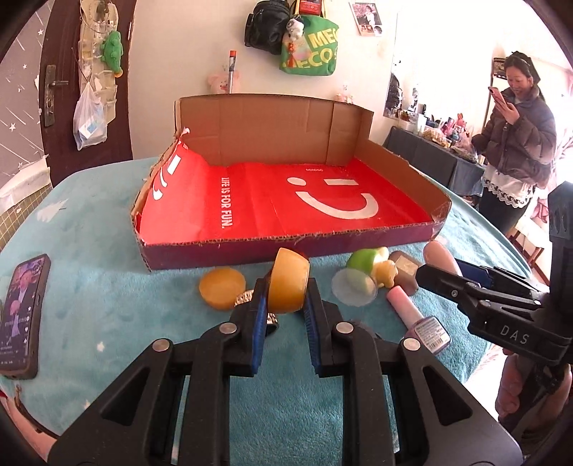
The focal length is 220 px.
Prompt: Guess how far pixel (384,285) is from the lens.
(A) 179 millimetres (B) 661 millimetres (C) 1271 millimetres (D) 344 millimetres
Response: (A) 179 millimetres

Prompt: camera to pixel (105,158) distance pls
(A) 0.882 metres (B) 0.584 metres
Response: (A) 0.882 metres

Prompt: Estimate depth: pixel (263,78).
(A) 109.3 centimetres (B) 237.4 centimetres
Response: (A) 109.3 centimetres

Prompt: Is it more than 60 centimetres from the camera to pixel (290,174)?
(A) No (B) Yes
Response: (A) No

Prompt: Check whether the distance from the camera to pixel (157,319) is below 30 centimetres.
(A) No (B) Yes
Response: (B) Yes

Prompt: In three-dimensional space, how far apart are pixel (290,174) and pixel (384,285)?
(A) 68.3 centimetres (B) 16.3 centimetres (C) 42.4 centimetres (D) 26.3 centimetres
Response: (D) 26.3 centimetres

